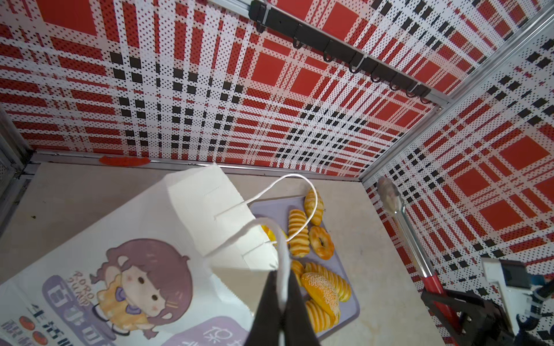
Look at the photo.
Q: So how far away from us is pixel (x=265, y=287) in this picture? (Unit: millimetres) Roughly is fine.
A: approx. 80 mm
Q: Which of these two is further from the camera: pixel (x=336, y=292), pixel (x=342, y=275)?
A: pixel (x=342, y=275)
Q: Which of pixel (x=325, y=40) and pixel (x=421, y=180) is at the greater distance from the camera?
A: pixel (x=421, y=180)
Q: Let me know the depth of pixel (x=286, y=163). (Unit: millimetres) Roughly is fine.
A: approx. 837 mm
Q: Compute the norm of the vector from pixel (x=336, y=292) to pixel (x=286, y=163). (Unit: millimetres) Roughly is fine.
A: approx. 481 mm
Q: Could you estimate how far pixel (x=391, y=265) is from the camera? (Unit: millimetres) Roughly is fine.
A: approx. 743 mm
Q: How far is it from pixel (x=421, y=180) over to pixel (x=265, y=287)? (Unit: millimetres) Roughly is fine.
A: approx. 924 mm
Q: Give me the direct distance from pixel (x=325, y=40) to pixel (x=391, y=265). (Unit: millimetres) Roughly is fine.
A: approx. 756 mm
